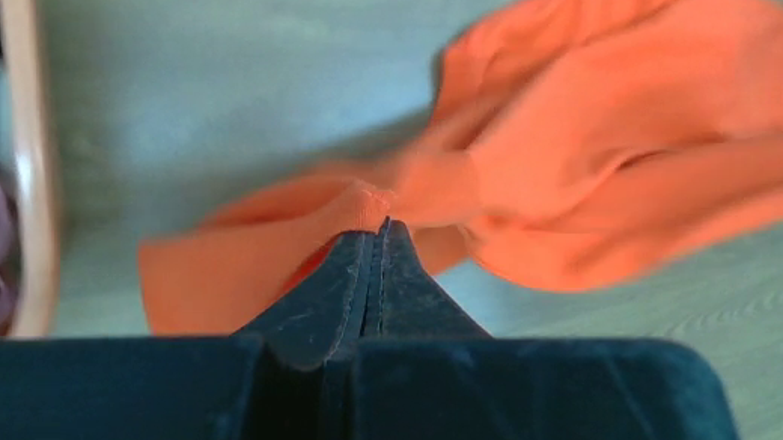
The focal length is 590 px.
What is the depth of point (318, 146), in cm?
39.1
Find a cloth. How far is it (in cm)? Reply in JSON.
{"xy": [627, 116], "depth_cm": 47.4}
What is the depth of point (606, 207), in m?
0.430
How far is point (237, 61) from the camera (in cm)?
37.2
